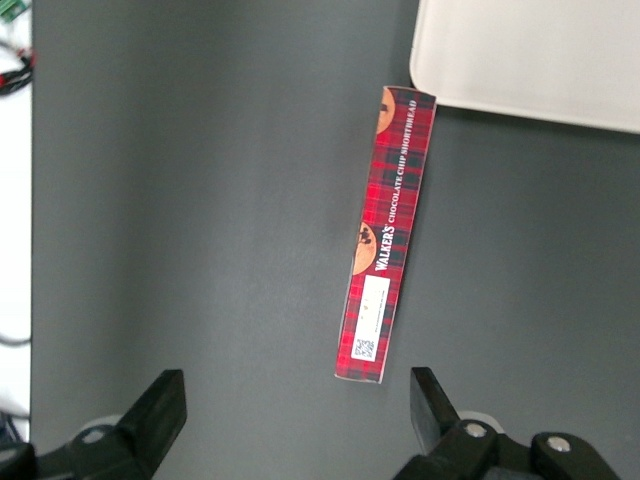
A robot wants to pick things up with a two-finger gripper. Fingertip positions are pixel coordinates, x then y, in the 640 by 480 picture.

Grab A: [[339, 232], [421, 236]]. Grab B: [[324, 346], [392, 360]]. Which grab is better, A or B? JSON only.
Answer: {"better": "A", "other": "off_balance"}

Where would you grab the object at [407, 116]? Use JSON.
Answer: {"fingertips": [[343, 233], [416, 245]]}

